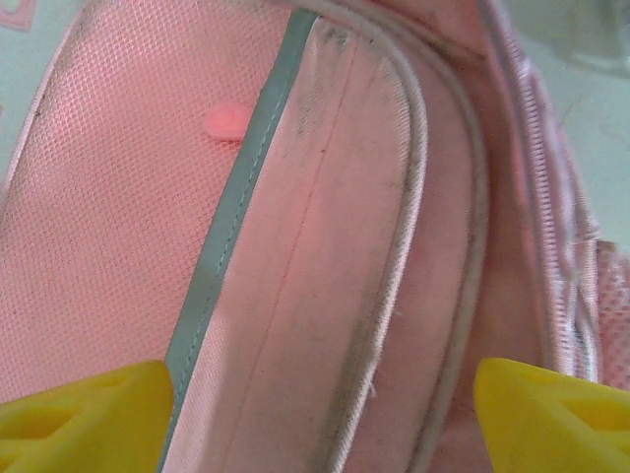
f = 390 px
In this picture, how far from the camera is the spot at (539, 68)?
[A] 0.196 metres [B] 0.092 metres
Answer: [A]
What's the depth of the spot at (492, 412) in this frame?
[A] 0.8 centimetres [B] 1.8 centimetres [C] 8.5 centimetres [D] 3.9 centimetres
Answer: [C]
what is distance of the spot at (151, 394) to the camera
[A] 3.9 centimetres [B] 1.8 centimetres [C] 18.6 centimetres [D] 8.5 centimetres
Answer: [D]
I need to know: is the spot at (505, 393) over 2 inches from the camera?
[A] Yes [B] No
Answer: [A]
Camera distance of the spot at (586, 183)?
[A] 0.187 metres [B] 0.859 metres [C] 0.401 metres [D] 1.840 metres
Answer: [A]
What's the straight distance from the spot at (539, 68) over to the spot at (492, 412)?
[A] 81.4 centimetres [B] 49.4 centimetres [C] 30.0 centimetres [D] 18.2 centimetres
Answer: [D]
